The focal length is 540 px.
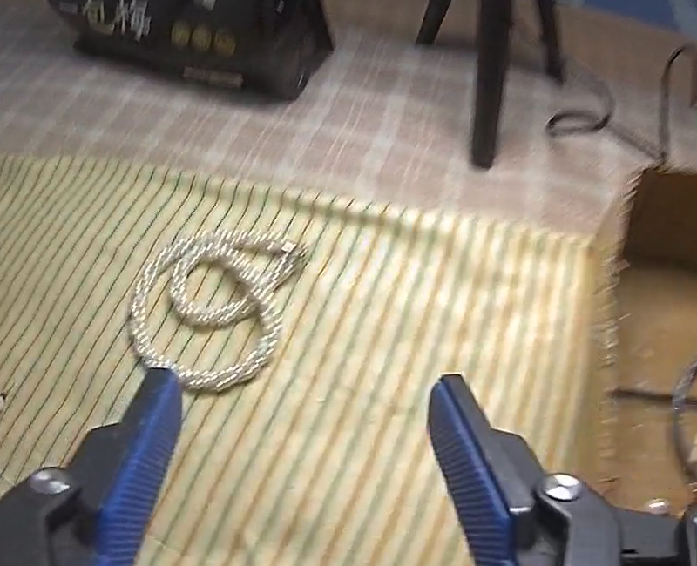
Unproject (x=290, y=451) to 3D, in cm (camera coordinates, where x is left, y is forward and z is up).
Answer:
(2.4, 22.4, -7.3)

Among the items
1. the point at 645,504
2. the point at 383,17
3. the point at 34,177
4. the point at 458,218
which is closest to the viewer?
the point at 645,504

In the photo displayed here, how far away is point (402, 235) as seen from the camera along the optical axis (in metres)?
0.274

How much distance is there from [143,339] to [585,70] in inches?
13.88

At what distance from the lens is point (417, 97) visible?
13.37 inches

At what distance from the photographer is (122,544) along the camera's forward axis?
0.070m

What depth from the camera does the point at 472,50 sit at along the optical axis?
368mm

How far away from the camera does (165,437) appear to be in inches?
3.85

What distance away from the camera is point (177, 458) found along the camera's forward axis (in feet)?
0.728

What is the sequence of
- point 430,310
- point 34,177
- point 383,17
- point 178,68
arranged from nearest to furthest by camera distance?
point 430,310 < point 34,177 < point 178,68 < point 383,17

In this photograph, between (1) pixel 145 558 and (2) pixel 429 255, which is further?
(2) pixel 429 255

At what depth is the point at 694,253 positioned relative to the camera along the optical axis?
9.68 inches

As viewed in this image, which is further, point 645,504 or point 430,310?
point 430,310

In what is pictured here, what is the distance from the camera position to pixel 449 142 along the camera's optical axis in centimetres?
31.8

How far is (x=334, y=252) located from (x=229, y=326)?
6.5 centimetres

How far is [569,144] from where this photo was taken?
0.314 m

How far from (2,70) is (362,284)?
40.0 centimetres

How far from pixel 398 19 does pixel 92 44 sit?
255 mm

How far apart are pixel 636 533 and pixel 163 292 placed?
0.249 meters

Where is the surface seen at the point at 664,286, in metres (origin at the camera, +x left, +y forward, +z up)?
(-0.167, 0.248, -0.005)

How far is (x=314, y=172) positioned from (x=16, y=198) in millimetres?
201

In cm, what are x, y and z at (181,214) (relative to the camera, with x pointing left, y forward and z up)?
(9.5, 29.3, 3.8)
